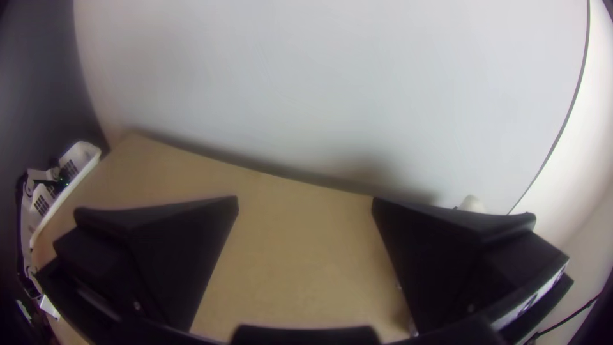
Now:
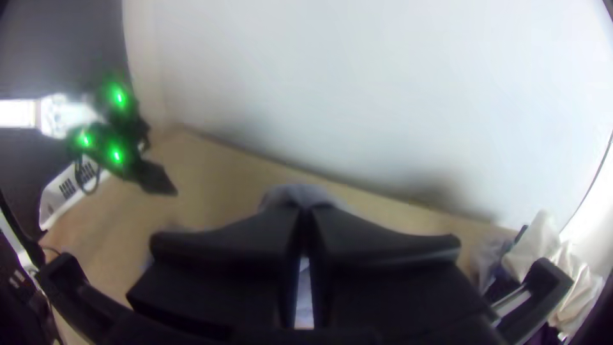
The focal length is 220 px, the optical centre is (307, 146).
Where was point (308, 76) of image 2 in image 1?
[234, 76]
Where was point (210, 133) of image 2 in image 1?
[159, 133]
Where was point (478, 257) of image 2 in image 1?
hidden
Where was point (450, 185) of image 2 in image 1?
[381, 168]
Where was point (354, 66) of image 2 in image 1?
[274, 63]
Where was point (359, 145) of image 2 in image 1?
[287, 135]
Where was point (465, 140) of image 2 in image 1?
[390, 126]
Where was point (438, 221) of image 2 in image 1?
[363, 204]
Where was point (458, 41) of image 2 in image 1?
[374, 31]
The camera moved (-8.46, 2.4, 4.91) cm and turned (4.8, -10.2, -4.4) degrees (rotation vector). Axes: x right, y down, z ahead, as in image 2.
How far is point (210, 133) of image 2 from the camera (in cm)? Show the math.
In image 1: (159, 133)
Lens distortion: too large to triangulate
Estimated depth ≈ 86.4 cm
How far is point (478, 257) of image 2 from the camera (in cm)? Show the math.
In image 1: hidden, so can't triangulate
Estimated depth ≈ 27.8 cm
